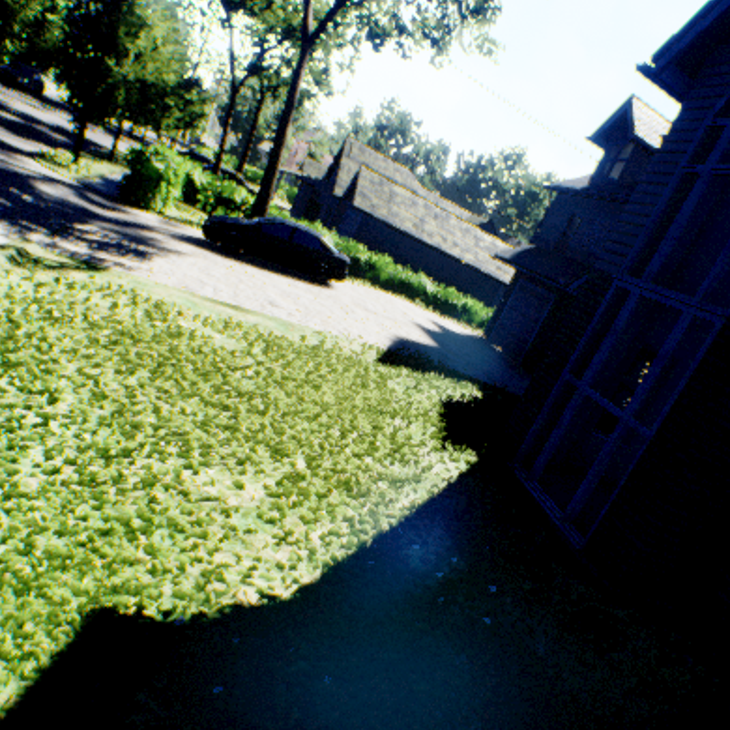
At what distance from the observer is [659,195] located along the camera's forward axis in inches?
354

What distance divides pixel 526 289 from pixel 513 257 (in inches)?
56.1

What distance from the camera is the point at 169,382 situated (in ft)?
30.4

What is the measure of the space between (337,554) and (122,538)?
2033mm

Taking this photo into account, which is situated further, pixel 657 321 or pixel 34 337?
pixel 657 321

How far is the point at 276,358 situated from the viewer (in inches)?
464

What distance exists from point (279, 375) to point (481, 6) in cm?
1995

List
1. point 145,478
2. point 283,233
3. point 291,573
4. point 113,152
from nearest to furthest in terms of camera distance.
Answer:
1. point 291,573
2. point 145,478
3. point 283,233
4. point 113,152

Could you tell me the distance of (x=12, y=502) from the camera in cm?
570

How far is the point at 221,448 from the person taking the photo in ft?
25.9

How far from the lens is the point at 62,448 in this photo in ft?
22.1

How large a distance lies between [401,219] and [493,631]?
109 ft

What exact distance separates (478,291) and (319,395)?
97.5 feet

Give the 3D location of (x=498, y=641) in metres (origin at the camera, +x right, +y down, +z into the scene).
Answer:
(1.32, 2.72, 5.53)

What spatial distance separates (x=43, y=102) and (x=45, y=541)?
51.1 meters

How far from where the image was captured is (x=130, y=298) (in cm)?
1228

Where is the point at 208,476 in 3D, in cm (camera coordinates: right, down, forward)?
(-178, 132, 711)

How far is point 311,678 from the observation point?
4.26 meters

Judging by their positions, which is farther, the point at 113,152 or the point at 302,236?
the point at 113,152

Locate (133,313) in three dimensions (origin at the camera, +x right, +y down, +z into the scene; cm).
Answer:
(-407, -85, 1151)

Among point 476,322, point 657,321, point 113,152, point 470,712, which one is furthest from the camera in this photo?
point 476,322

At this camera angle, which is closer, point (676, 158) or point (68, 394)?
point (68, 394)

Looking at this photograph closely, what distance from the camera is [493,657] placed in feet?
17.4
